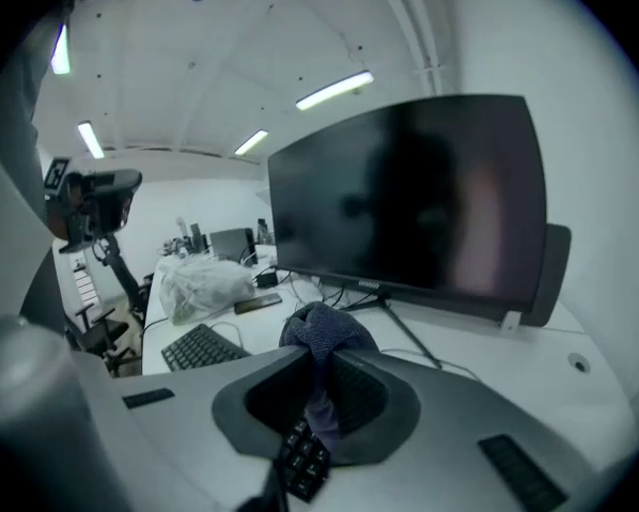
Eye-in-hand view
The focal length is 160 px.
Q1. What is the distance between the camera and the cloth located at (x=321, y=336), in mm? No need to be exact.
A1. 96 millimetres.

Q2. Find the depth of the dark monitor located at (x=408, y=192). In mm, please. No need to be exact.
A2. 238 millimetres.

Q3. need distance the dark monitor located at (x=408, y=192) to the point at (x=290, y=261)
In mm, please. No need to be exact.
A3. 347 millimetres.

Q4. How far away does the point at (x=276, y=211) sit from the point where this was shot, in mm? No need to be exact.
A4. 461 millimetres.

